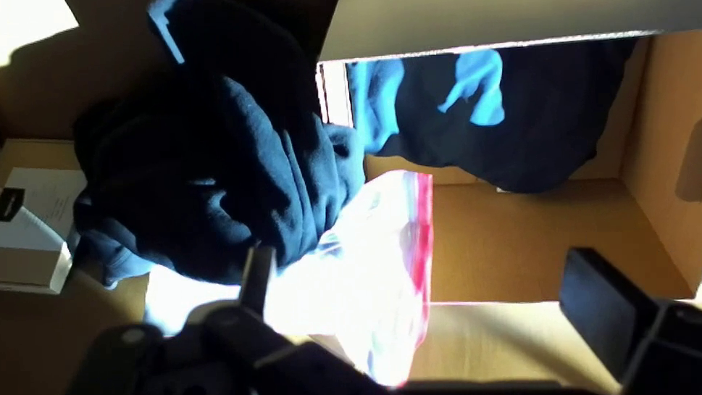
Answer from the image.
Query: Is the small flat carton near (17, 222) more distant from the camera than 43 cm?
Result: yes
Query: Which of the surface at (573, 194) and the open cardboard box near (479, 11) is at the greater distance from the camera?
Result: I'd go with the surface at (573, 194).
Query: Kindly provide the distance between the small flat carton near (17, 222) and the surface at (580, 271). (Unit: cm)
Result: Approximately 77.5 cm.
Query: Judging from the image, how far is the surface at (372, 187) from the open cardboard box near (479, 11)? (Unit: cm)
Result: The distance is about 20.8 cm.
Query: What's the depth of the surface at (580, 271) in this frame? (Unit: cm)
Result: I'd say 15.4 cm.
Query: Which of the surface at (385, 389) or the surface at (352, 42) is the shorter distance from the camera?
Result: Should be the surface at (385, 389).
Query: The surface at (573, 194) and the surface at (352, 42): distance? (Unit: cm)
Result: Roughly 45.8 cm.
